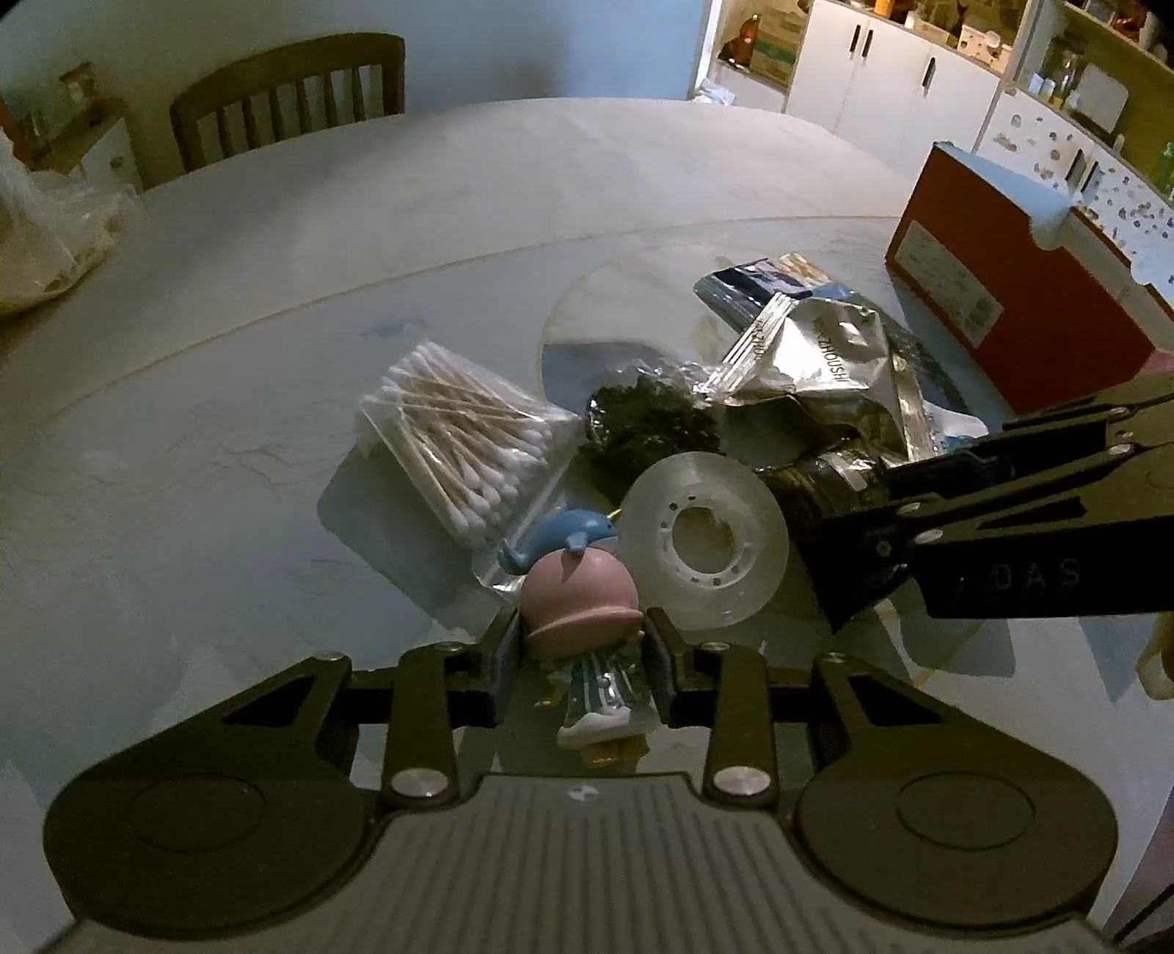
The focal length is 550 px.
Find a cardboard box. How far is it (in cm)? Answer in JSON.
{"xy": [1017, 240], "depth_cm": 23.6}
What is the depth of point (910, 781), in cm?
5.3
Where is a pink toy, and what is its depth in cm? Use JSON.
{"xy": [580, 604], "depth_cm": 14.2}
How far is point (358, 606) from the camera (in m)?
0.173
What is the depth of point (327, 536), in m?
0.186
